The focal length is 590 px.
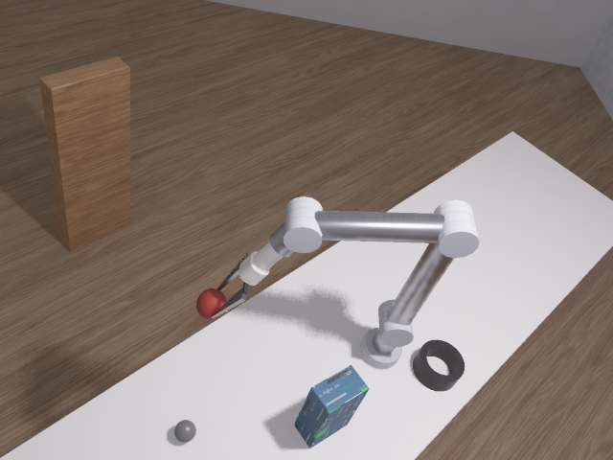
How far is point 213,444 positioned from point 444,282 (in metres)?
0.764

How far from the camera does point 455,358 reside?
1.402 meters

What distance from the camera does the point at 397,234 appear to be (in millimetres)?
1088

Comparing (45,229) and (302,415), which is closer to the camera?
(302,415)

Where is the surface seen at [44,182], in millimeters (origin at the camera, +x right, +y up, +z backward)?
(-1166, 211, -2642)

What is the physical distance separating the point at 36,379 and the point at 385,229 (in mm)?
1530

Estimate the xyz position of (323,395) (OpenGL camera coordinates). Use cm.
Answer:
(3.2, -31.3, -112.6)

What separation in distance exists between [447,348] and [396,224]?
471 millimetres

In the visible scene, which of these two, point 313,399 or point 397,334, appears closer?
point 313,399

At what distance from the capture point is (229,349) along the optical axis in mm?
1341

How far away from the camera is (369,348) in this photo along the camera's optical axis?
1.381m

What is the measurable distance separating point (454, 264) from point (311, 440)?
699mm

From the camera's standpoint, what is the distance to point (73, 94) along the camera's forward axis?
191.7 cm

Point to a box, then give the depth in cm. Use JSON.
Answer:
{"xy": [330, 405], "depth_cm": 111.5}

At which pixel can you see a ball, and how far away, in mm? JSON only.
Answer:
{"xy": [185, 430], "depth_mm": 1155}

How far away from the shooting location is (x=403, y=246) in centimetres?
167.5

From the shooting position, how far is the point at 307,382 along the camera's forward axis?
1.327 meters

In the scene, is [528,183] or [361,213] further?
[528,183]

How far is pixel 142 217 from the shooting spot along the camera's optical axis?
263.0 cm
